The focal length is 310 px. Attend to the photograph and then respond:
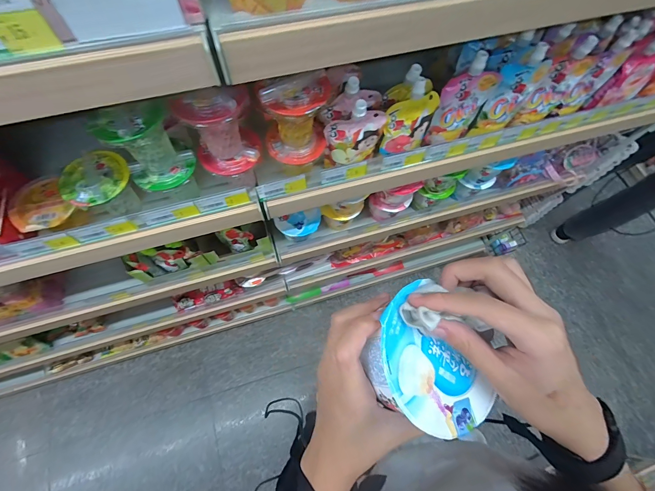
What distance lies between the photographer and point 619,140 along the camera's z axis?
818 mm

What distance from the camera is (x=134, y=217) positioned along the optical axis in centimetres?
45.8

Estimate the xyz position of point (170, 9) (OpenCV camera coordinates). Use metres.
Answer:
(-0.122, -0.182, 0.240)

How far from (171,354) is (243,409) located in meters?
0.373

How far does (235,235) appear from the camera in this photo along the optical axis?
2.082 feet

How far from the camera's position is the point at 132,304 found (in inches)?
34.65

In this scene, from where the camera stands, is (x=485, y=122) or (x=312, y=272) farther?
(x=312, y=272)

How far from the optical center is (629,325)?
1405 millimetres

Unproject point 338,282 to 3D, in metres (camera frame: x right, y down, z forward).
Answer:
(0.043, 0.149, 1.246)

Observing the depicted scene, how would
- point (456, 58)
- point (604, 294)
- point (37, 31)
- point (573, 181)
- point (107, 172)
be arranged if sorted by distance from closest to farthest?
point (37, 31)
point (107, 172)
point (456, 58)
point (573, 181)
point (604, 294)

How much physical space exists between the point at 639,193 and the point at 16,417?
8.524 ft

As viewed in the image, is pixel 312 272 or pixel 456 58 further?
pixel 312 272

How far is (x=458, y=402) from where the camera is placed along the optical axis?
215 mm

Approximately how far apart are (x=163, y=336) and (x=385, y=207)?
3.155 ft

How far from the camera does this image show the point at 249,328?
1359 millimetres

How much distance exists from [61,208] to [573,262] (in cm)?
193.8

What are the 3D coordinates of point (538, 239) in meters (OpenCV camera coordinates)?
(1.092, -0.033, 1.603)

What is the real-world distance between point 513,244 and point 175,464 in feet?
5.239

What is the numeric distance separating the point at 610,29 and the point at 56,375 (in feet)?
5.737

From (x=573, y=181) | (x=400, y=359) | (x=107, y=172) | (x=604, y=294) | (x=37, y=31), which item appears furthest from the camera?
(x=604, y=294)

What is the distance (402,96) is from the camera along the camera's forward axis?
473 millimetres

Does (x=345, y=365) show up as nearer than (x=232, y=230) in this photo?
Yes

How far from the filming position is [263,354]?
1.303 metres
